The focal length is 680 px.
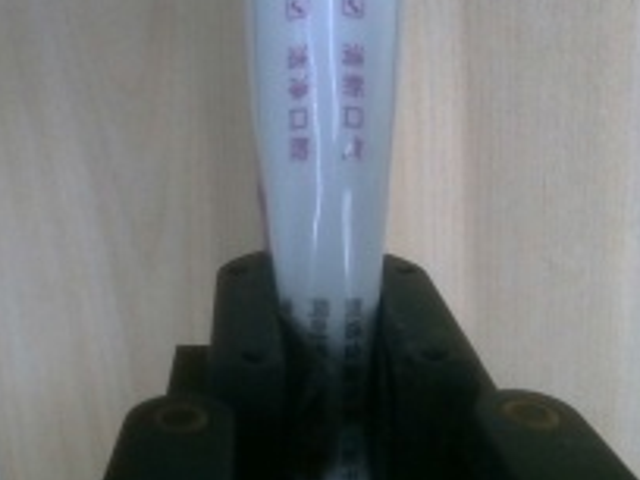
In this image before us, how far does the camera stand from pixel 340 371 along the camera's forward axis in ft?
0.287

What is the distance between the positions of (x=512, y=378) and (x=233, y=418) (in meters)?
0.147

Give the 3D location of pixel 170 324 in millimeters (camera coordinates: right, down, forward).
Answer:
(-45, 25, 200)

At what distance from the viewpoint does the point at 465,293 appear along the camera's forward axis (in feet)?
0.638

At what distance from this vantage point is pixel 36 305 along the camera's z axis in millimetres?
201

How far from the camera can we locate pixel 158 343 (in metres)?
0.202

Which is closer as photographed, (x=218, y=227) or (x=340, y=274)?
(x=340, y=274)

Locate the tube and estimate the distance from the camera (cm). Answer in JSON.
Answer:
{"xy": [324, 86], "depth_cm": 7.9}

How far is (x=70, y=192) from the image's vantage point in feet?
0.627

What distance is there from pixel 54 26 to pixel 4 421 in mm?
126

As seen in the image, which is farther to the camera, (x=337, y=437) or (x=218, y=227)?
(x=218, y=227)

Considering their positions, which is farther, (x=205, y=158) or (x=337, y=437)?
(x=205, y=158)

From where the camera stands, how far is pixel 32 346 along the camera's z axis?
0.671 feet

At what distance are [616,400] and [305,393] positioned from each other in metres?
0.144

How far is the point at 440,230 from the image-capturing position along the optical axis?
190 mm

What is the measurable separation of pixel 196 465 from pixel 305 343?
28mm

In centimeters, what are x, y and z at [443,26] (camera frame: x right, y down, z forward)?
(3.1, -5.3, 17.7)

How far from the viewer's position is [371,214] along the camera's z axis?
3.37 inches
